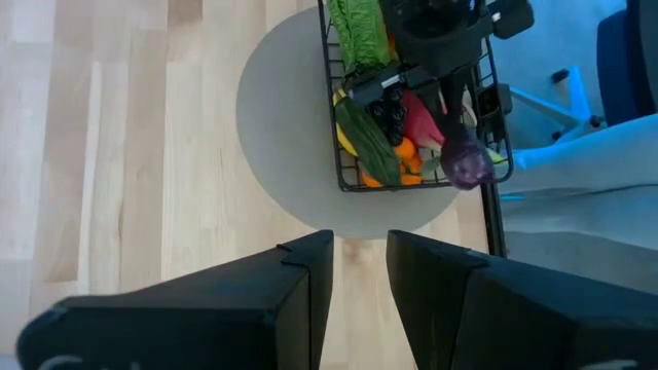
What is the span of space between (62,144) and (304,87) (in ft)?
1.089

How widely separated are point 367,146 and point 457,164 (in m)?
0.136

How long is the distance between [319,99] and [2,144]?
0.410 metres

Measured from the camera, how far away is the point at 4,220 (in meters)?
0.394

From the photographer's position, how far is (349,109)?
40.4 cm

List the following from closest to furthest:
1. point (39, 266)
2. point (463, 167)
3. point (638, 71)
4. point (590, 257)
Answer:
point (463, 167), point (39, 266), point (638, 71), point (590, 257)

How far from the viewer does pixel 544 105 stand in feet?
4.712

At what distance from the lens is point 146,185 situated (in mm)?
435

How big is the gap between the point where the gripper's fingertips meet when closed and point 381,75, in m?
0.276

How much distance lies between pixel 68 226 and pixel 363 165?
0.372 meters

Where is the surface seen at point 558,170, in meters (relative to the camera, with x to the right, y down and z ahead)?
(0.630, -0.051, 0.914)

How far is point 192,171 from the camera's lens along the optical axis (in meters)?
0.451

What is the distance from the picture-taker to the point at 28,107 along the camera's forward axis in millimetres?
423

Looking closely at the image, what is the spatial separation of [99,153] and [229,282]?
47.8 cm

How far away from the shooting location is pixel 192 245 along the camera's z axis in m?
0.433

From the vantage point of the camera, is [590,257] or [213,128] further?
[590,257]

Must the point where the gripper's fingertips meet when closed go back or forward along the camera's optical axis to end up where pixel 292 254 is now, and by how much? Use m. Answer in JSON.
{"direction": "back", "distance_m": 0.030}

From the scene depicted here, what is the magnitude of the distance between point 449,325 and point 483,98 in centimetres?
54.4

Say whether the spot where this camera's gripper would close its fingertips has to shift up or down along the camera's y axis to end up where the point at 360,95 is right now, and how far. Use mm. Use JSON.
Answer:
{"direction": "up", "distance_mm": 115}

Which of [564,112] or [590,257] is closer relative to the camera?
[564,112]

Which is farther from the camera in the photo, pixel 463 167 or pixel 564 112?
pixel 564 112

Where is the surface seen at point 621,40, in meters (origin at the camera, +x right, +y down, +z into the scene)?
(0.908, -0.464, 1.033)

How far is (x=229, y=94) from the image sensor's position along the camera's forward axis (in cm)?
48.3

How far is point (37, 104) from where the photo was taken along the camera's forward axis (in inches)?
16.77

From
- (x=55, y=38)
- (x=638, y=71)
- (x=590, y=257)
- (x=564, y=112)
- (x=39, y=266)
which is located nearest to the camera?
(x=39, y=266)

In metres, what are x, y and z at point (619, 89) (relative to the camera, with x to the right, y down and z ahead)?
(0.925, -0.318, 1.058)

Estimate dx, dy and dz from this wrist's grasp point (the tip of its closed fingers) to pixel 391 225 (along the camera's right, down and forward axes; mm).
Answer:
(79, 36, 386)
